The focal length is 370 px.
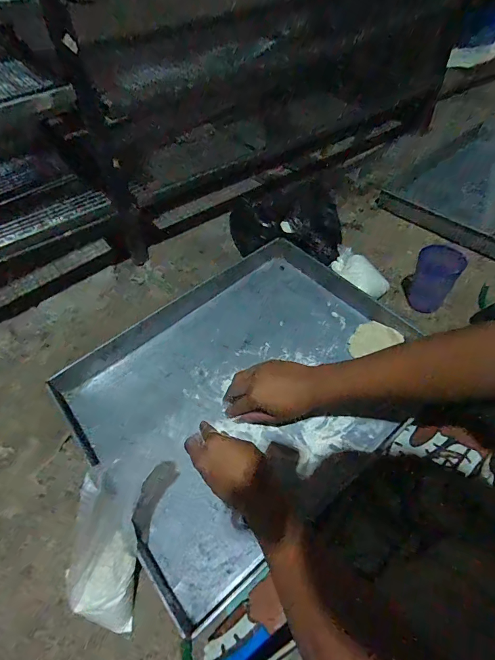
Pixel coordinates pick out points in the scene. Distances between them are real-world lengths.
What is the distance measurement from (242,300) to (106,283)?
30.1 cm

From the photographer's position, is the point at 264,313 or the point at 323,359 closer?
the point at 323,359

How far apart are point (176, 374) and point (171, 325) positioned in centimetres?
10.7

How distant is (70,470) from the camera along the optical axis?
55.5cm

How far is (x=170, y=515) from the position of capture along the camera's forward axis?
493 mm

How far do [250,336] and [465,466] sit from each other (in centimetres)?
37.7

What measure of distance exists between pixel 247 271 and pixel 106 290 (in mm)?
297

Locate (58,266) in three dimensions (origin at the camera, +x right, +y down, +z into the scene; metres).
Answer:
(-0.418, -0.141, 0.822)

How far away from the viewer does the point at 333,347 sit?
2.122 feet

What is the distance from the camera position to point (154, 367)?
645mm

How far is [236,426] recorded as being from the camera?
0.565 meters

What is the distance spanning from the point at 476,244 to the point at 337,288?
1.055 feet

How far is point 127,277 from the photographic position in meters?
0.797

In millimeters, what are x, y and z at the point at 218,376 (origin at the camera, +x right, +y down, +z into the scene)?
(-48, 78, 627)

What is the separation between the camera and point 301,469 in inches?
20.25

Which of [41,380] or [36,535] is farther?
[41,380]

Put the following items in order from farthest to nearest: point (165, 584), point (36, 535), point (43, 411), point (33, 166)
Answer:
point (33, 166) → point (43, 411) → point (36, 535) → point (165, 584)

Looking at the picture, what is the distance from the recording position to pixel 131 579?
429mm

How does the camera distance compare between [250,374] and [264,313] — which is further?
[264,313]

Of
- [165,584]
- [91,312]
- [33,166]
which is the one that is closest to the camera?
[165,584]

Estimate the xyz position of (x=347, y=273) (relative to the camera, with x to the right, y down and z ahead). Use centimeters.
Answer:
(18.5, -10.4, 68.8)

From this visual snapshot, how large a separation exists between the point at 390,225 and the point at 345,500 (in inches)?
25.06

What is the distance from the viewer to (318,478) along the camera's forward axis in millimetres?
503
